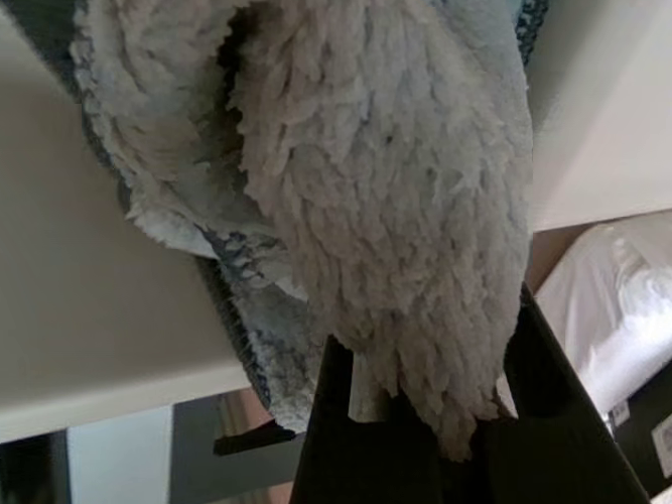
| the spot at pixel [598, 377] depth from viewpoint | 49.4 inches |
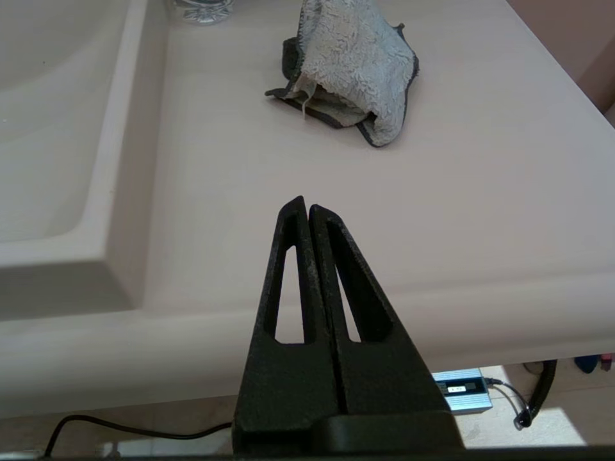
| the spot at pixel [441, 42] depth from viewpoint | 16.0 inches |
